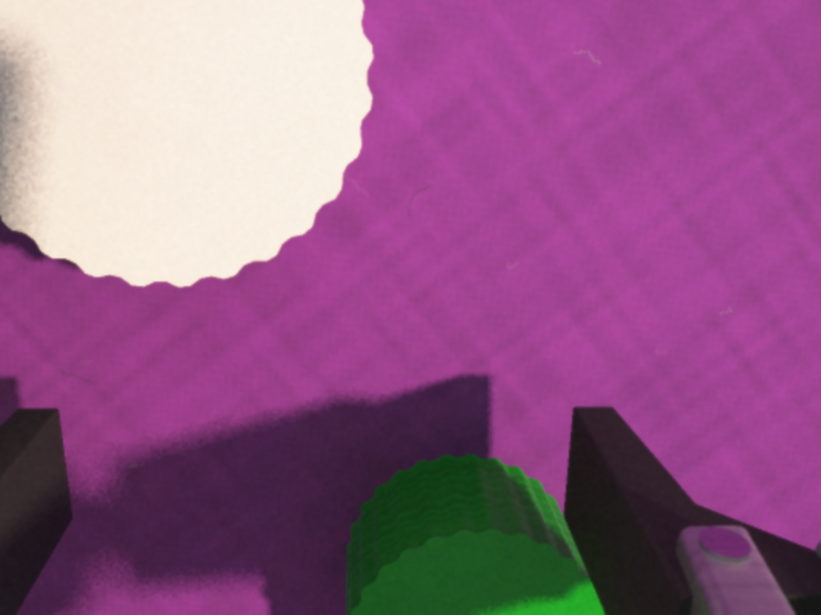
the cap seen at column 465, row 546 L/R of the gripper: right
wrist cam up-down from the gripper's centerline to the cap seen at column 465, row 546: down 12 mm
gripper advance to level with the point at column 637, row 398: 19 mm
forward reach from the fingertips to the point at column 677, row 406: 19 mm
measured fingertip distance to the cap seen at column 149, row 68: 58 mm
